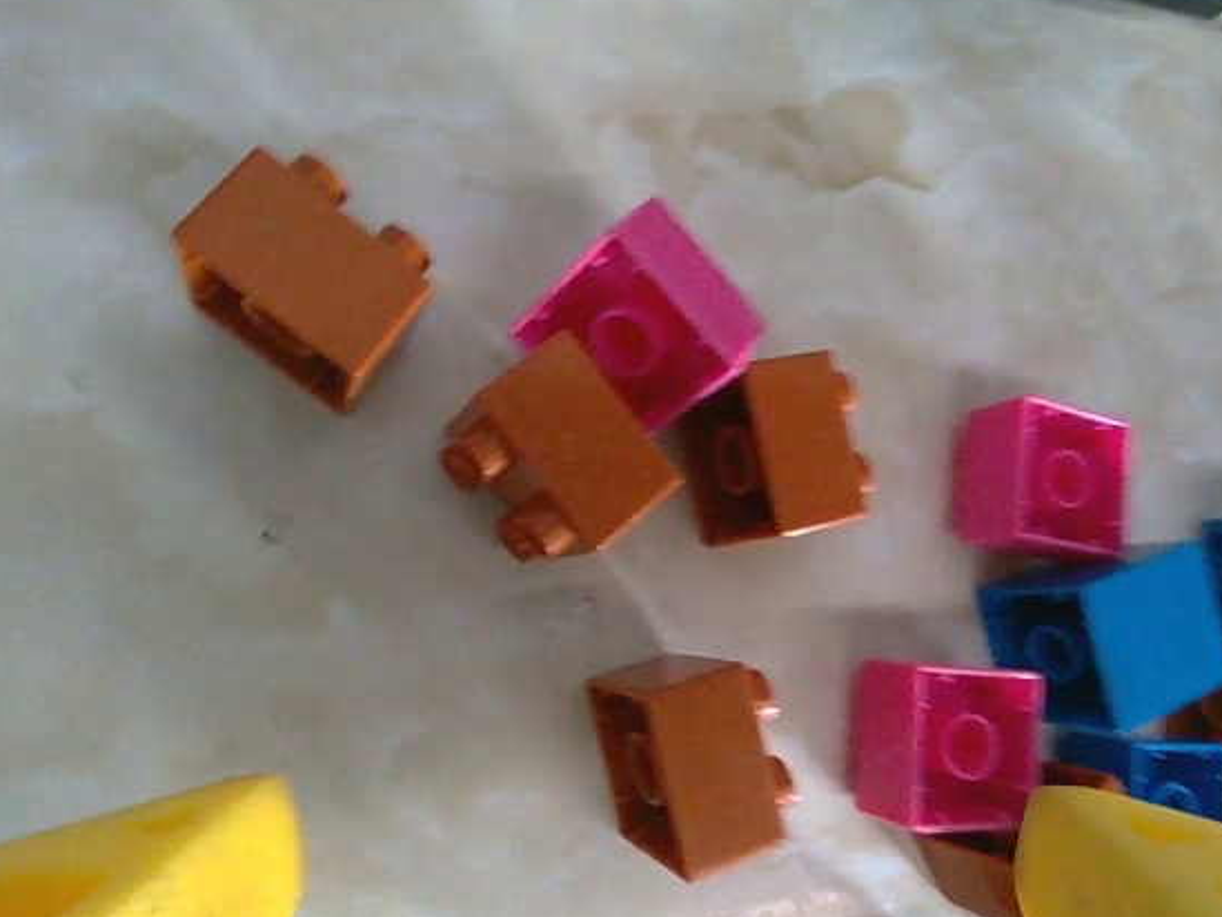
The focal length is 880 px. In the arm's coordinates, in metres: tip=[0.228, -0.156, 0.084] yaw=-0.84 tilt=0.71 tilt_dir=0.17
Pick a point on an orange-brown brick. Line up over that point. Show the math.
Orange-brown brick: at (686, 762)
Going straight down, the gripper lands at: (492, 743)
Error right in the image ~ 0.024 m
Error up in the image ~ 0.000 m
Image right, in the arm's axes = (cos(yaw), sin(yaw)) = (cos(-0.84), sin(-0.84)) = (0.667, -0.745)
Image up, in the arm's axes = (-sin(yaw), cos(yaw)) = (0.745, 0.667)
Move = error right * image right + error up * image up = 0.024 * (0.667, -0.745) + 0.000 * (0.745, 0.667) = (0.016, -0.018) m
New position = tip + move = (0.228, -0.156) + (0.016, -0.018) = (0.244, -0.174) m
Length of the move = sqrt(0.016**2 + (-0.018)**2) = 0.024 m
Lined up already (within 0.02 m)? 0.024 >= 0.02, so no
